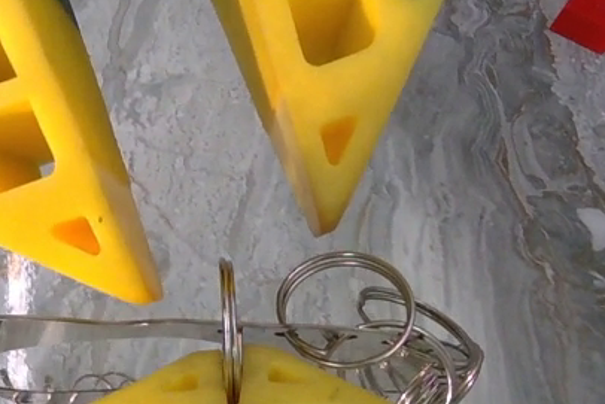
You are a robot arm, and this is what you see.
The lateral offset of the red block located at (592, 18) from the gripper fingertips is 198 millimeters to the right.
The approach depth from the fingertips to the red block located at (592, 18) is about 245 millimeters.
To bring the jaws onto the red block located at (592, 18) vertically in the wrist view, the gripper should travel 8 millimeters up.
